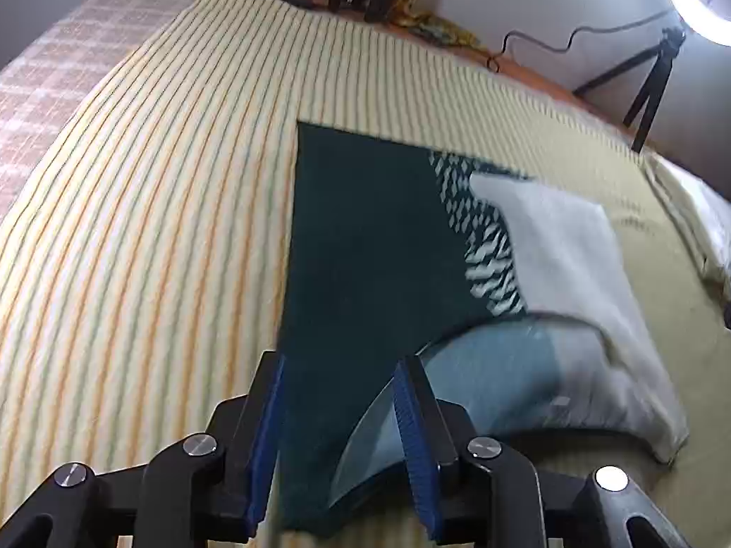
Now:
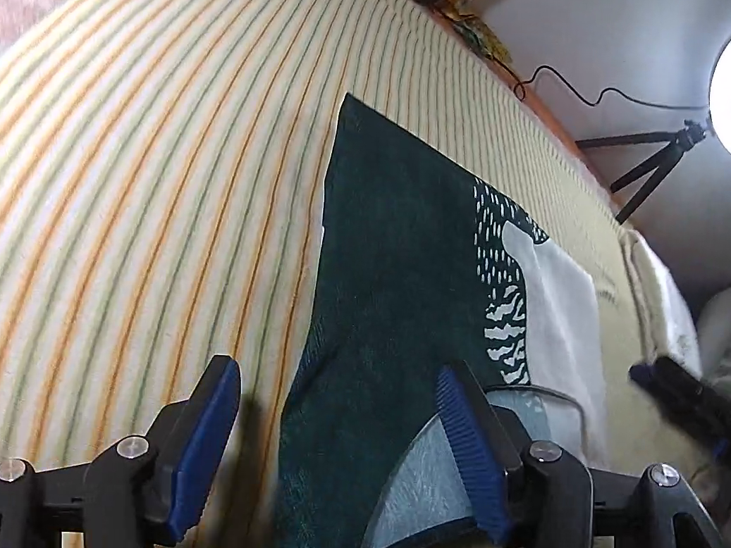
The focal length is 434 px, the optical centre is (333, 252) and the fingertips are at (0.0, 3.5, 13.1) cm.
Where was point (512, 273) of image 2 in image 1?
[489, 216]
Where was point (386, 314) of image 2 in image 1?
[357, 278]
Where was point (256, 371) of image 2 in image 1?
[255, 340]
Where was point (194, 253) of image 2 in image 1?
[194, 270]
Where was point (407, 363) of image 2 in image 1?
[380, 312]
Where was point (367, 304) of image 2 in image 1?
[338, 275]
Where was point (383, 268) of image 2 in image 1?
[350, 245]
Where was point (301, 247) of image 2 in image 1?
[279, 247]
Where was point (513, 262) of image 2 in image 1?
[488, 206]
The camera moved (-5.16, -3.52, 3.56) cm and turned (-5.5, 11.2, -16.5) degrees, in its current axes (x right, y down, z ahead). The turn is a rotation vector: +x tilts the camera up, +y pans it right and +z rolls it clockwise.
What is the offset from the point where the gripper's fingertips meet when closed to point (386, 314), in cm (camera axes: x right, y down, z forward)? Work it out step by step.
Same point in image 1: (357, 278)
Lens distortion: small
With the camera's turn undone = (357, 278) rotated by (5.5, -11.2, 16.5) degrees = (270, 230)
Parallax in x = 270 − 386 = -116 px
Pixels from centre = 270 − 333 = -63 px
Depth = (focal length × move right − pixels from centre × move ahead) ÷ parallax = (434 × (-5.16) − (-63) × 3.56) ÷ (-116) = (-2239.44 − (-224.28)) ÷ (-116) = -2015.16 ÷ (-116) = 17.4 cm
Right of the camera = (x − centre x) × depth ÷ focal length = (386 − 333) × 17.4 ÷ 434 = 2.1 cm
Down from the camera = (y − centre y) × depth ÷ focal length = (314 − 252) × 17.4 ÷ 434 = 2.5 cm
From the fingertips = (right, down, depth) − fingertips = (2.1, 2.5, 17.4) − (0.0, 3.5, 13.1) = (2.1, -1.0, 4.3) cm
Between the fingers? no
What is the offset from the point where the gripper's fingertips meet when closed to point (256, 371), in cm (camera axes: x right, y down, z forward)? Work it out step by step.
Same point in image 1: (255, 340)
Lens distortion: small
With the camera's turn undone = (255, 340) rotated by (5.5, -11.2, 16.5) degrees = (148, 262)
Parallax in y = 262 − 371 = -109 px
Pixels from centre = 262 − 252 = 10 px
Depth = (focal length × move down − pixels from centre × move ahead) ÷ parallax = (434 × (-3.52) − 10 × 3.56) ÷ (-109) = (-1527.68 − 35.6) ÷ (-109) = -1563.28 ÷ (-109) = 14.3 cm
Right of the camera ≈ -2.7 cm
Down from the camera ≈ 4.1 cm
From the fingertips = (right, down, depth) − fingertips = (-2.7, 4.1, 14.3) − (0.0, 3.5, 13.1) = (-2.7, 0.6, 1.2) cm
Between the fingers? maybe
